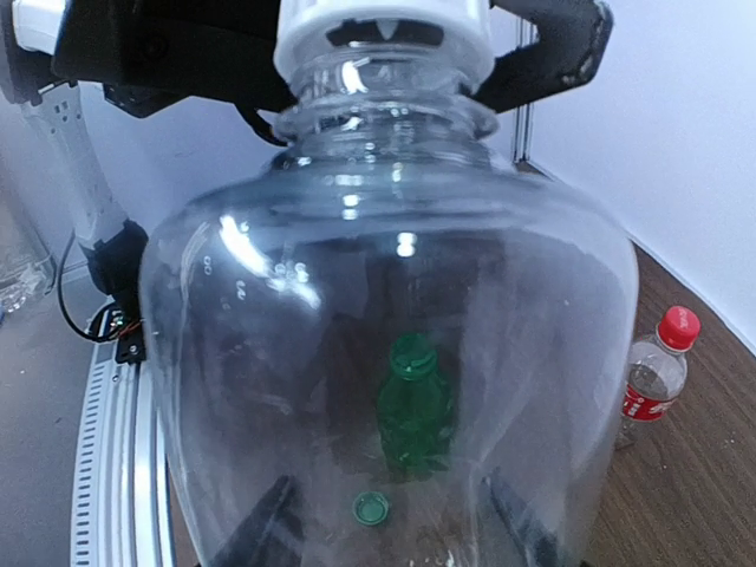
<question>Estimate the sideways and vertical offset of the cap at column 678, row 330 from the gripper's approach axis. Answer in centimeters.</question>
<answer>Shift 20.6 cm right and 3.6 cm down.</answer>
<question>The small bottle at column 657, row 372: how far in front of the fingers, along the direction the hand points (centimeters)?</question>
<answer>Approximately 14.1 cm.</answer>
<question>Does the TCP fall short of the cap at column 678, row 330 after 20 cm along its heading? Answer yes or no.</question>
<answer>No</answer>
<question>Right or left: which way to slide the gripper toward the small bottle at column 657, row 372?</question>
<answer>Right, I think.</answer>
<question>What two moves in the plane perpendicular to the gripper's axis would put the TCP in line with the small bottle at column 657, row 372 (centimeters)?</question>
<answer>Shift 20.7 cm right and 7.8 cm down.</answer>
